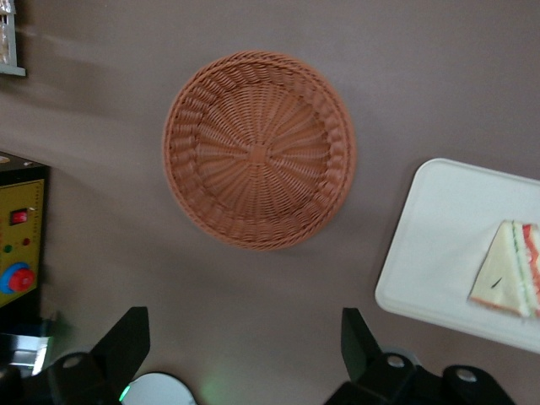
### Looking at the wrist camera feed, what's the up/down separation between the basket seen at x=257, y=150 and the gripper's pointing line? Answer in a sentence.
Relative to where the jaws point in the wrist view, the basket seen at x=257, y=150 is 3.2 inches up.

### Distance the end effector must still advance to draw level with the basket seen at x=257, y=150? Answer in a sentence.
The approach-axis offset between the TCP and the basket seen at x=257, y=150 is 14.9 inches.

